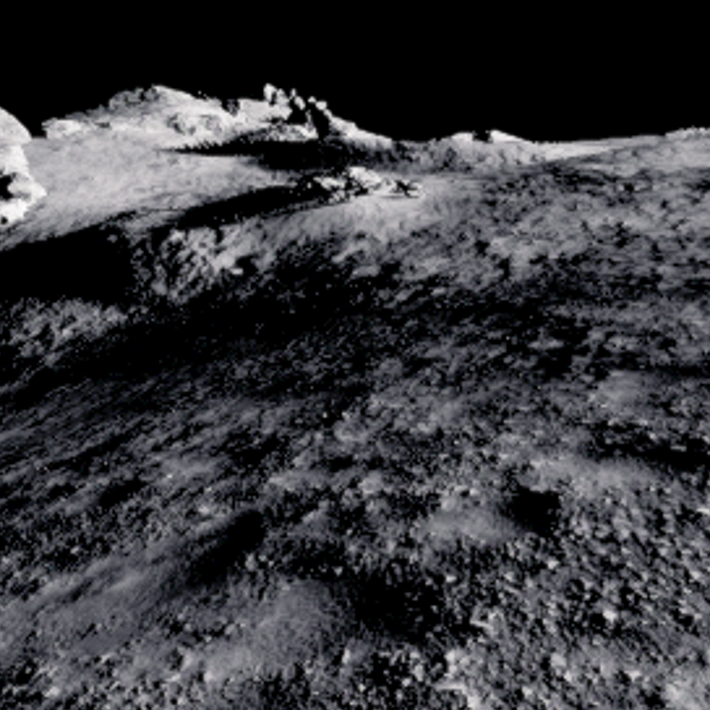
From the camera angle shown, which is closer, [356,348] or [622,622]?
[622,622]

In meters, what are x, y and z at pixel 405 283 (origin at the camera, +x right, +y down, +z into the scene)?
(1.39, -1.81, 21.10)

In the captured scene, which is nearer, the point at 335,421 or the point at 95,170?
the point at 335,421

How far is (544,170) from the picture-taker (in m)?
42.4

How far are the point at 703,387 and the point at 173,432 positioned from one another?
6.00 meters

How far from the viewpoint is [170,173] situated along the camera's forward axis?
68544 mm

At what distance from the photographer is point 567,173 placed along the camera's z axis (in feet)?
130

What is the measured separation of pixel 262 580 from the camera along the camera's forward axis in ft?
15.7

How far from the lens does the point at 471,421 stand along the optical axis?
7080 millimetres

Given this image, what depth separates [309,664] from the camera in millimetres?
3746

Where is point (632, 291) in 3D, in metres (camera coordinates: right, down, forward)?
(4.22, -0.97, 12.07)

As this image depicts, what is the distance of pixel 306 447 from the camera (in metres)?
7.64

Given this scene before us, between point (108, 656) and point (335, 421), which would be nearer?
point (108, 656)

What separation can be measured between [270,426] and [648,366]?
3909mm

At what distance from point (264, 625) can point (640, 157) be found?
1749 inches

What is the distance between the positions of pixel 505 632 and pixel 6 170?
225 feet

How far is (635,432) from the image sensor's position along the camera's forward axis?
571cm

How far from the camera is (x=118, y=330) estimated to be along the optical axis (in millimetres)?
26690

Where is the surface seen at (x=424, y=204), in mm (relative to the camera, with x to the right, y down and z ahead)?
(3144, -6462, 35857)

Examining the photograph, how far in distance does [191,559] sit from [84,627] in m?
0.78

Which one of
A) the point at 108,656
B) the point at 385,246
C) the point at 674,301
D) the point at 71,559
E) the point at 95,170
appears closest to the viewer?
the point at 108,656

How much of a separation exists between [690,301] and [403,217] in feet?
77.3

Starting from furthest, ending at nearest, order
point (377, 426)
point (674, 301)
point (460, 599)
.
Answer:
point (674, 301) → point (377, 426) → point (460, 599)
